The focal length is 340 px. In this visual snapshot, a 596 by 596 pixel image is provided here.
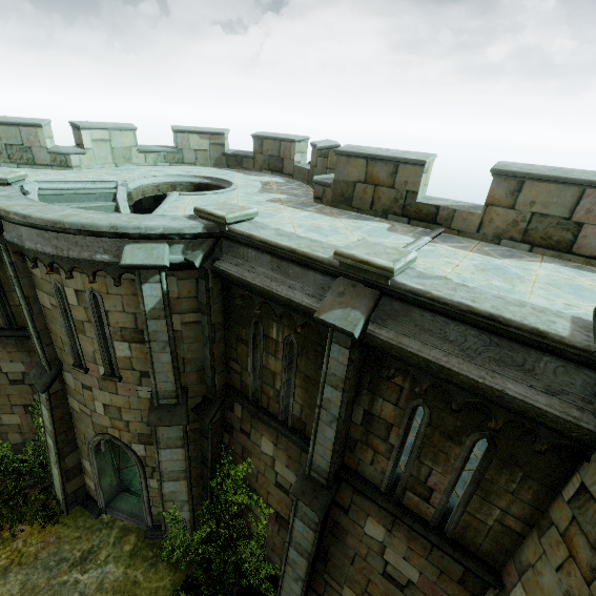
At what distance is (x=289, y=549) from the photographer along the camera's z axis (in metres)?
8.30

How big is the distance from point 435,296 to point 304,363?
128 inches

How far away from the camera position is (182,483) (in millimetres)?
9380

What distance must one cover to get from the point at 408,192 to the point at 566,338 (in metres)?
5.14

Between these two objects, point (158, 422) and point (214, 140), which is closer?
point (158, 422)

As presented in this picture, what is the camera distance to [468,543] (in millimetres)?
5915

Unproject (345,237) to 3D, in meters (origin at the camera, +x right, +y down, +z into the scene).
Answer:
(0.97, -1.26, 7.04)

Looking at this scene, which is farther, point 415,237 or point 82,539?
point 82,539

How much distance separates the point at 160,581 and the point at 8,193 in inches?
450

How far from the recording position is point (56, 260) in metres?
7.18

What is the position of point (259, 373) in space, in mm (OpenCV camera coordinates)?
(-950, 1830, 8075)

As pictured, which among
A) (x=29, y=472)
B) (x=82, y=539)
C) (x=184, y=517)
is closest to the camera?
(x=184, y=517)

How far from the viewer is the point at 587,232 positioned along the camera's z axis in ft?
20.9

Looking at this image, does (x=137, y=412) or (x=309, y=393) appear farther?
(x=137, y=412)

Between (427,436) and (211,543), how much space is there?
8.28 metres

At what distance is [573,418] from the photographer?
4011 millimetres

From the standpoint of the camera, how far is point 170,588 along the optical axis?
967 centimetres

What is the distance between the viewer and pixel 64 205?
9.37 metres

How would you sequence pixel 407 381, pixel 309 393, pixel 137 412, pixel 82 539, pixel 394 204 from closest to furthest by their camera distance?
pixel 407 381
pixel 309 393
pixel 394 204
pixel 137 412
pixel 82 539

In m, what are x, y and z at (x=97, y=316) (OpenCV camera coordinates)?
(-4.75, 0.45, 7.76)

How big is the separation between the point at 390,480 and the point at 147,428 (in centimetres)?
660

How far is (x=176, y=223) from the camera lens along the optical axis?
6.58 metres

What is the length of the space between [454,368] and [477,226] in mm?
4077
